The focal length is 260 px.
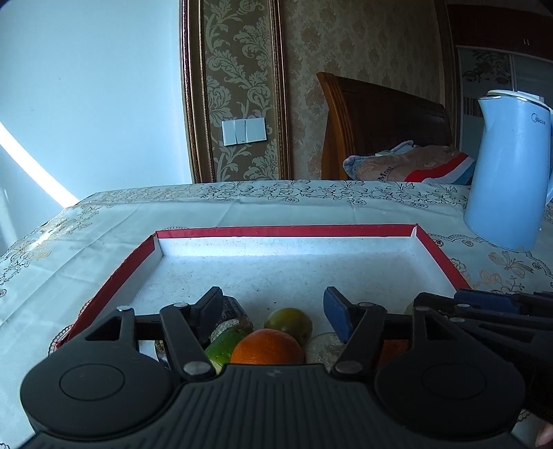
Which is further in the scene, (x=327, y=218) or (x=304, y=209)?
(x=304, y=209)

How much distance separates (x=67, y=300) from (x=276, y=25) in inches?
43.12

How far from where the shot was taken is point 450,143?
2.01m

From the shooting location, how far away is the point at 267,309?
21.9 centimetres

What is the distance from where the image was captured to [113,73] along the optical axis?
1.981 ft

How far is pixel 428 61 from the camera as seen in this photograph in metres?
1.65

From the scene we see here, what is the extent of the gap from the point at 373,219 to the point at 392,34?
69.10 inches

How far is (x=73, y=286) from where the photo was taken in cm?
24.8

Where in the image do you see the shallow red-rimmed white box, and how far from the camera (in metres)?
(286, 230), 0.287 metres

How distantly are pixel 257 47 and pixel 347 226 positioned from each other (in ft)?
2.83

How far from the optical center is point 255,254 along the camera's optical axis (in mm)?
294

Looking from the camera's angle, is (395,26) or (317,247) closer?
(317,247)

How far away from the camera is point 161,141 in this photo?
0.78 meters

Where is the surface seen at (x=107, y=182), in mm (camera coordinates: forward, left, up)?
(732, 557, 161)

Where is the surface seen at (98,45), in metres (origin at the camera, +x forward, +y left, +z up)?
(0.530, 0.571, 0.604)

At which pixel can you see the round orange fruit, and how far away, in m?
(266, 347), 0.123 m

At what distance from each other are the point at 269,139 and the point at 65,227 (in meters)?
0.77

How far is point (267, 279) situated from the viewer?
0.842 ft

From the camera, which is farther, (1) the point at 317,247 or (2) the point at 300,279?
(1) the point at 317,247
